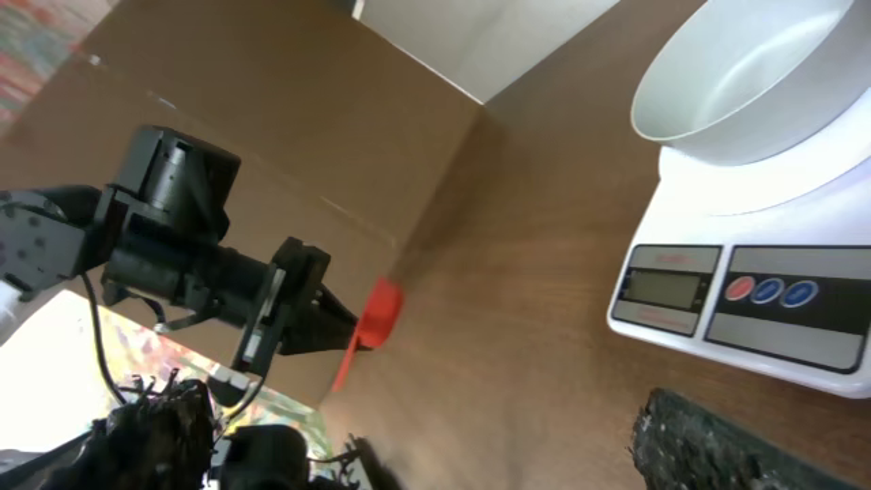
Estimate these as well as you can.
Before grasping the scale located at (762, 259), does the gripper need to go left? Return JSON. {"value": false}
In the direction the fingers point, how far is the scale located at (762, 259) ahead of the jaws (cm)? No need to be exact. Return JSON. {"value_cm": 13}
